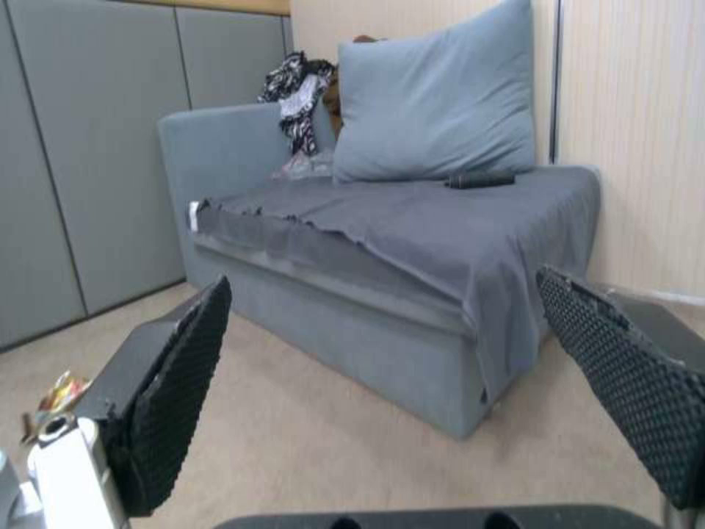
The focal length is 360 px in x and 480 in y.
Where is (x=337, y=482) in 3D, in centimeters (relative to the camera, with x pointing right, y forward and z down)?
(-2.1, 60.2, 26.7)

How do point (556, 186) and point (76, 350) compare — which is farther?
point (76, 350)

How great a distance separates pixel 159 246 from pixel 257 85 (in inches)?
28.33

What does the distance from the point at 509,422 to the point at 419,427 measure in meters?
0.17

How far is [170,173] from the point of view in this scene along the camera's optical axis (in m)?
1.42

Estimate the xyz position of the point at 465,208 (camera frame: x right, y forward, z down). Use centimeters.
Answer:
(24.6, 75.7, -9.9)

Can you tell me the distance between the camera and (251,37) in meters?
1.67

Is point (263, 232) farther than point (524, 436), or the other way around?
point (263, 232)

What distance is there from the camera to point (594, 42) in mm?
985

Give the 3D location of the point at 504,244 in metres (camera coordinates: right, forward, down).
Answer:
(0.253, 0.583, -0.032)

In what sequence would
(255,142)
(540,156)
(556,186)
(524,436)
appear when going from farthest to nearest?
(255,142)
(540,156)
(556,186)
(524,436)

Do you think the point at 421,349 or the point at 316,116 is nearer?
the point at 421,349

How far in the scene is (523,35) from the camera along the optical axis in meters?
1.07

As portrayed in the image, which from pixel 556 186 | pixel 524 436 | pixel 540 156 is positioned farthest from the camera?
pixel 540 156

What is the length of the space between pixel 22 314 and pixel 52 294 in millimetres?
95

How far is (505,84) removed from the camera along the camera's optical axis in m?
1.07

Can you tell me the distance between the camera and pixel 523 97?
42.44 inches

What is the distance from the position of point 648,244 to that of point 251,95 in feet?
5.24

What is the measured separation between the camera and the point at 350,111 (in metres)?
1.24

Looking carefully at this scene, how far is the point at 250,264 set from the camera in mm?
1067

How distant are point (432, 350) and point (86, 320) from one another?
1.38 metres

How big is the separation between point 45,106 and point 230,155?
24.41 inches

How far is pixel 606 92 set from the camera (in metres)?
0.99
